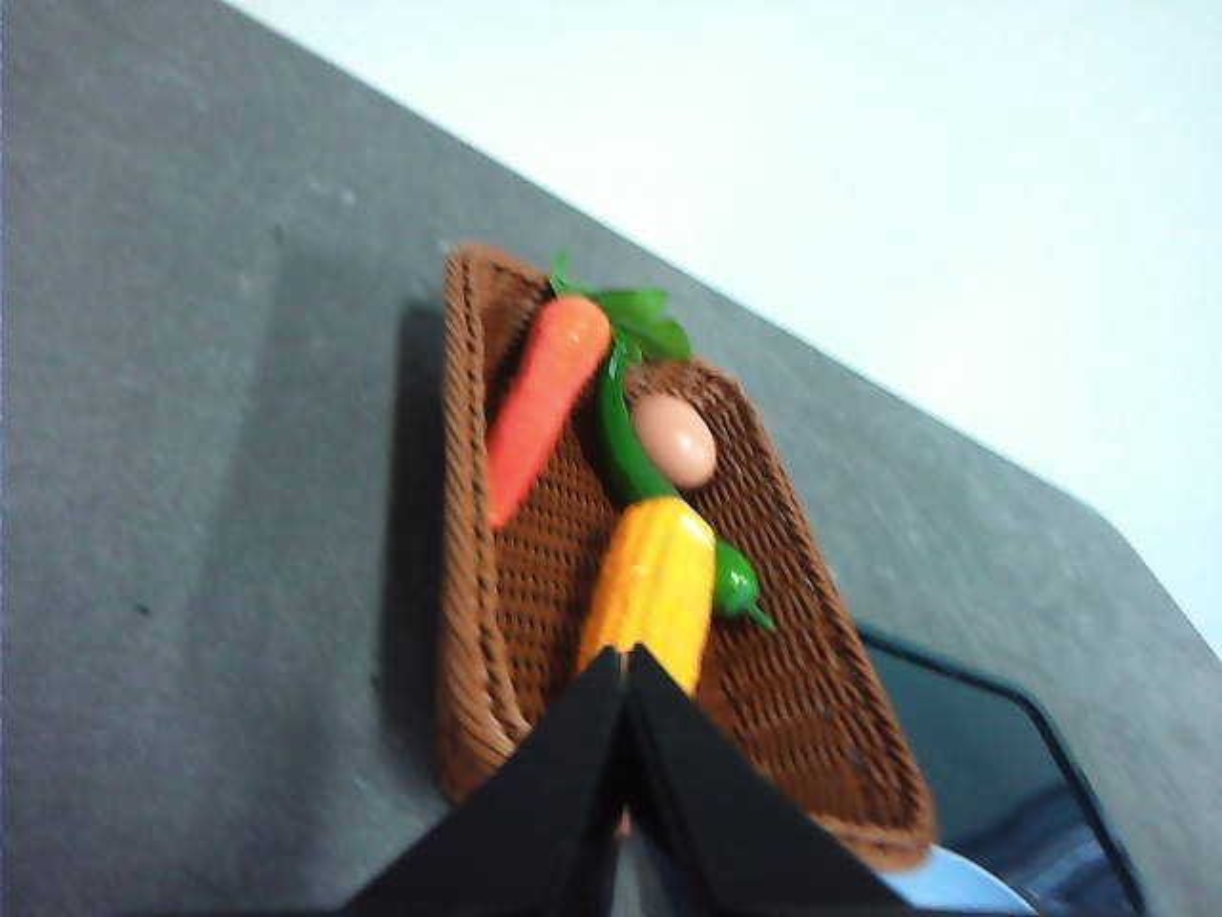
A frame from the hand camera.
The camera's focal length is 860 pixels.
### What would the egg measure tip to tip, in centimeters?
5.7 centimetres.

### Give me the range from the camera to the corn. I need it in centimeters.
32.9 centimetres.

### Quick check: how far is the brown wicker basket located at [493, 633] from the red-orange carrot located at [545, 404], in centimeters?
15.4 centimetres.

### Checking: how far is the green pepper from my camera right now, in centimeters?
39.2 centimetres.

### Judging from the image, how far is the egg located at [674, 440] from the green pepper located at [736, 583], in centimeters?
9.7 centimetres.

